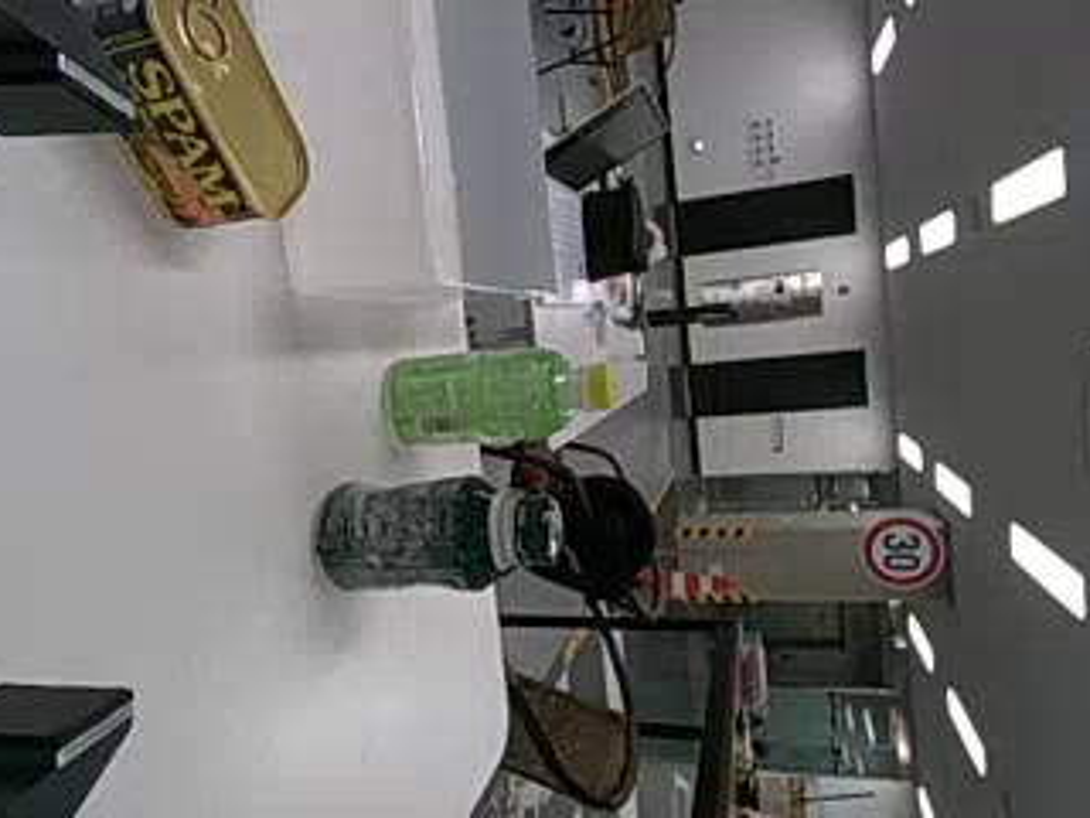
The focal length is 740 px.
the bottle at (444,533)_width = 5.5 cm
